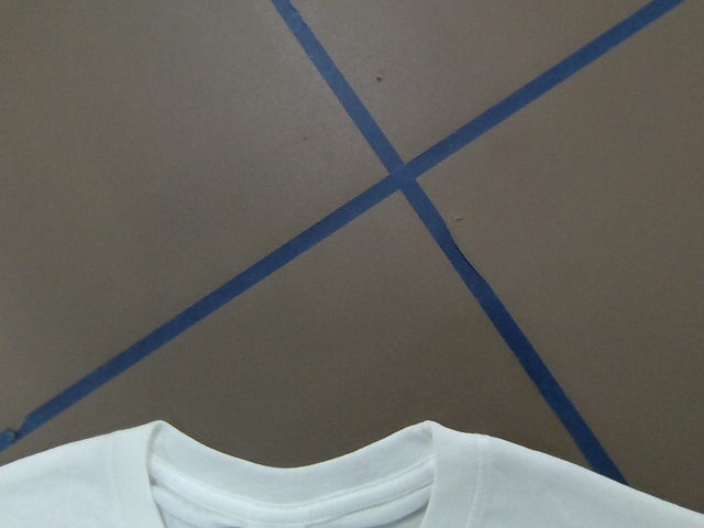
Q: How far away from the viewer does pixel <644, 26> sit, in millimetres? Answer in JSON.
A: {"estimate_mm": 277}
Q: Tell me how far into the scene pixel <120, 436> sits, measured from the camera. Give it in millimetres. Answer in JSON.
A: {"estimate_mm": 273}
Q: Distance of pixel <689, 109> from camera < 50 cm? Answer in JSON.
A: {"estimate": true}
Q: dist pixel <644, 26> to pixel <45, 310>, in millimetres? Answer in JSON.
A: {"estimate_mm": 375}
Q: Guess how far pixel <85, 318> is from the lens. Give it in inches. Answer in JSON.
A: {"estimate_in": 11.6}
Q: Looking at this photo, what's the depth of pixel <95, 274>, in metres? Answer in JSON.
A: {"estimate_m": 0.299}
